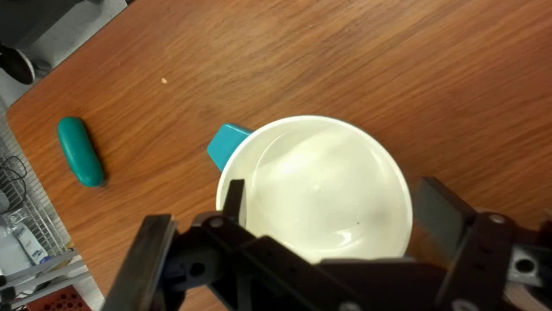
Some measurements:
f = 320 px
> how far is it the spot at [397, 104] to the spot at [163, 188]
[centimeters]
They're about 22.3 cm apart.
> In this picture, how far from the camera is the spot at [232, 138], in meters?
I'd estimate 0.270 m.
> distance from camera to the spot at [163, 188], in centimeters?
That's 30.6 cm.
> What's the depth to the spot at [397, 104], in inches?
The spot at [397, 104] sits about 9.5 in away.
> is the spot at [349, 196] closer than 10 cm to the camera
No
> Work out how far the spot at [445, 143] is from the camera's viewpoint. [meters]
Depth: 0.238 m.
